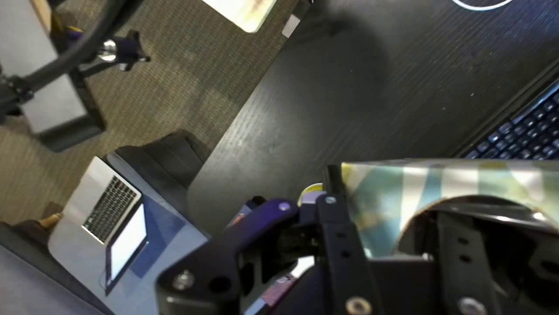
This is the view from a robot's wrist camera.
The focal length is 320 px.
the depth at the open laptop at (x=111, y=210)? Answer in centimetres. The estimated depth of the open laptop at (x=111, y=210) from the camera is 117.8 centimetres.
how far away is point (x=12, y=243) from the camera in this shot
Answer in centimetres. From the lens, point (x=12, y=243) is about 143.9 centimetres away.
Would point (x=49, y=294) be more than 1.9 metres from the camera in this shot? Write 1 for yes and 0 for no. 0
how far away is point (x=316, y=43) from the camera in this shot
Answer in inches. Point (x=316, y=43) is at a depth of 24.8 inches.
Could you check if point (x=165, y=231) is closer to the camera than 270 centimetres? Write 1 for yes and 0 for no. 1
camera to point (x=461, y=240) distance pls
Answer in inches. From where the picture was taken, point (x=461, y=240) is about 3.9 inches away.
